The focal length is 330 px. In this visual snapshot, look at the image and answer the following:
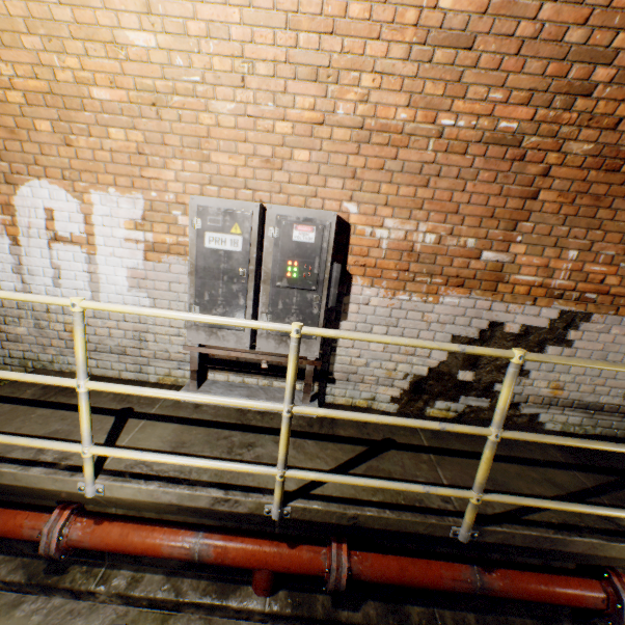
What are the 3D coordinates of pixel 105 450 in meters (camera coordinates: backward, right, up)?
(-2.08, -1.32, -0.88)

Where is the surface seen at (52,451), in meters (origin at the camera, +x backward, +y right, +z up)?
(-2.38, -1.90, -1.02)

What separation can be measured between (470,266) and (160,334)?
3.11 m

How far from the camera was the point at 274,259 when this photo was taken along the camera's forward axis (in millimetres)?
2848

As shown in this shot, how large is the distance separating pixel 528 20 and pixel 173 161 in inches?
107

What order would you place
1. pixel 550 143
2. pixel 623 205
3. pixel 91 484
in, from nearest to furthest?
pixel 91 484, pixel 550 143, pixel 623 205

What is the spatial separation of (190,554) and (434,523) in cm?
171

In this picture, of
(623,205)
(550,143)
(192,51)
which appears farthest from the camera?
(623,205)

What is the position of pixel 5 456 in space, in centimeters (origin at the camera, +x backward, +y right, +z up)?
(-228, -216, -101)

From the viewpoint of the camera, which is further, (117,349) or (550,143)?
(117,349)

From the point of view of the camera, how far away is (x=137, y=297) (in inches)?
129

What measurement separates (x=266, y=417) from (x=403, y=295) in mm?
1755

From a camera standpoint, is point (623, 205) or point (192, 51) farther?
point (623, 205)

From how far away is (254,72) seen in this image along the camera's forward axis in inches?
97.0

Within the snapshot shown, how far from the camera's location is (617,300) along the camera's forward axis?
10.5 ft

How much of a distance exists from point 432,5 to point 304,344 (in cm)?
254

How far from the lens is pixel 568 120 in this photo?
255 centimetres

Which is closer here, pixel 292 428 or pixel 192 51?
pixel 192 51

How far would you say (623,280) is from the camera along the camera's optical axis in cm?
313

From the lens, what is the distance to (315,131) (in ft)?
8.85

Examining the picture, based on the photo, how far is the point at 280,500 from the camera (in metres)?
2.14

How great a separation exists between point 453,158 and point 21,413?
4.18 m

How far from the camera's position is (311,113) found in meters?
2.62
